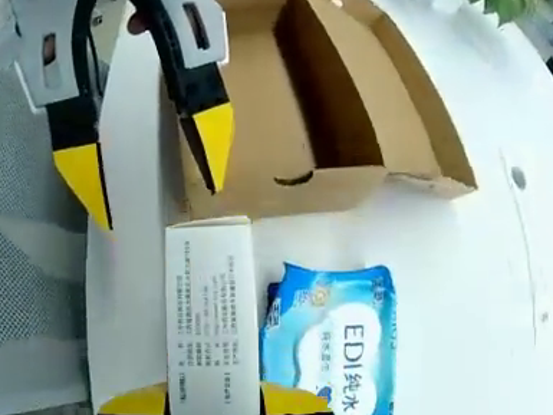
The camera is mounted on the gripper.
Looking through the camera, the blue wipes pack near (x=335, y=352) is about 22 cm away.
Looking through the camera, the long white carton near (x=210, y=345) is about 8 cm away.
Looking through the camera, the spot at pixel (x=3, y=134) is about 22 cm away.
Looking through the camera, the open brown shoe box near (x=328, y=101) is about 31 cm away.
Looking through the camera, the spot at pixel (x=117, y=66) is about 35 cm away.
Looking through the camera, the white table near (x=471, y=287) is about 29 cm away.
